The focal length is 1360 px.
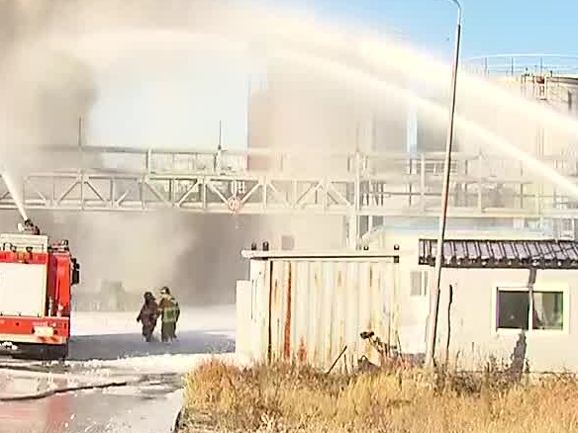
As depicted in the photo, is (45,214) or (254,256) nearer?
(254,256)

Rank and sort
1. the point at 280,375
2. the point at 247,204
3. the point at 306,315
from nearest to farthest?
the point at 280,375, the point at 306,315, the point at 247,204

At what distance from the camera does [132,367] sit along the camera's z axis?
30.2m

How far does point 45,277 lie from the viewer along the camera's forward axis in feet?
102

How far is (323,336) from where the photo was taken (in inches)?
1079

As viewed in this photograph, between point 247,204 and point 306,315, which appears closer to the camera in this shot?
point 306,315

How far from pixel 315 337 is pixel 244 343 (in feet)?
5.69

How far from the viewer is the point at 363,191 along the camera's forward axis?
49.7 meters

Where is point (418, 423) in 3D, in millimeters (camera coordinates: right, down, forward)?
(1640, 2684, 18043)

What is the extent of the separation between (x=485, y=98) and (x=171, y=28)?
1208 centimetres

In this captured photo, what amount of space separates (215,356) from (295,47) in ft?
47.4

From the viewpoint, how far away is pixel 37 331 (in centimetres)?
3080

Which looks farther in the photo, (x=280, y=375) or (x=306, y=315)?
(x=306, y=315)

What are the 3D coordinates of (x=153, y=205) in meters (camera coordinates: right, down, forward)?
(-4.95, -0.42, 49.59)

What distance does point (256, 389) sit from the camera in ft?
69.8

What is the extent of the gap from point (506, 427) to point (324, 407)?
10.0 ft

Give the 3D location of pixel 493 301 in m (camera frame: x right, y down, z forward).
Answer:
(3.86, 1.62, 26.88)

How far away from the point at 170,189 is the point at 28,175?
535cm

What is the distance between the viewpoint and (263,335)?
2752 centimetres

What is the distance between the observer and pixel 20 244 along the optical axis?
3138 centimetres

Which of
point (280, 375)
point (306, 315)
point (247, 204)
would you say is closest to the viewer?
point (280, 375)

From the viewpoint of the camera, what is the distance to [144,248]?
6176 cm

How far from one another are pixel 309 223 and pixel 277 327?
2791 centimetres
